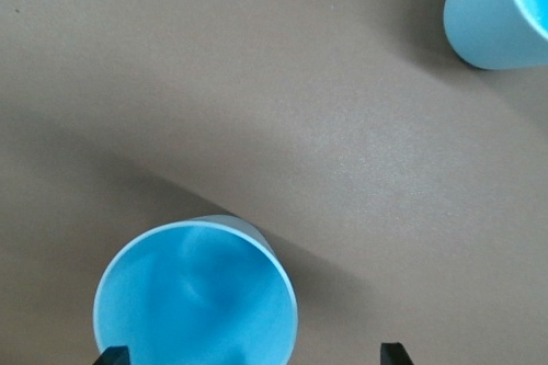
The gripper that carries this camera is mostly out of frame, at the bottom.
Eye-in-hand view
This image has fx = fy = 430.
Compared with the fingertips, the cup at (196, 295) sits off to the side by 3.7 centimeters to the left.
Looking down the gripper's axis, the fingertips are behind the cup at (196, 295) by 7.0 centimeters.
